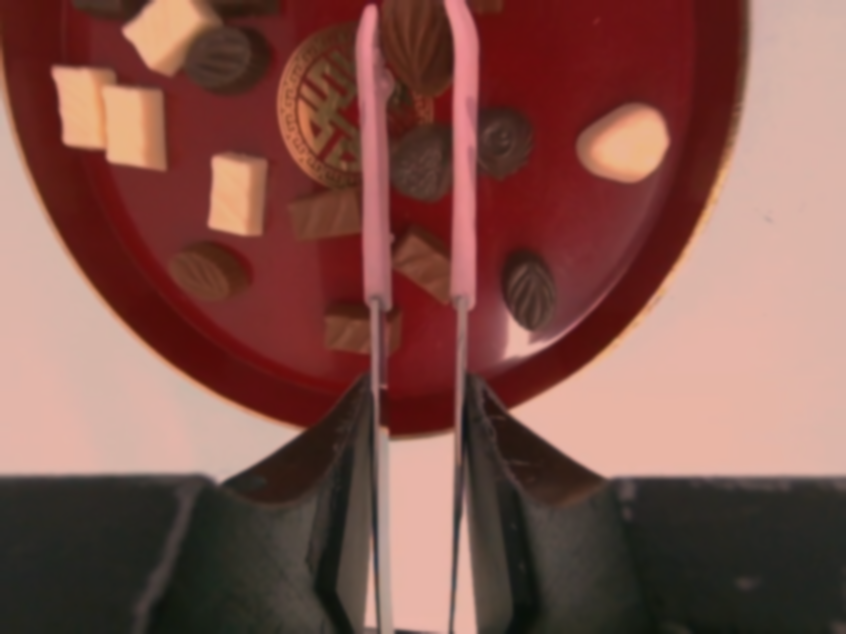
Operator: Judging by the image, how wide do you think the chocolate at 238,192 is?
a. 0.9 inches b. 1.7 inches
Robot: a
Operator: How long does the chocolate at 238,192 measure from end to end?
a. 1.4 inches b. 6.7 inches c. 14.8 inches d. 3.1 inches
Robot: a
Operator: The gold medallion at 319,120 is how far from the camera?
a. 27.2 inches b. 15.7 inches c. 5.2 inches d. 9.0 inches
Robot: d
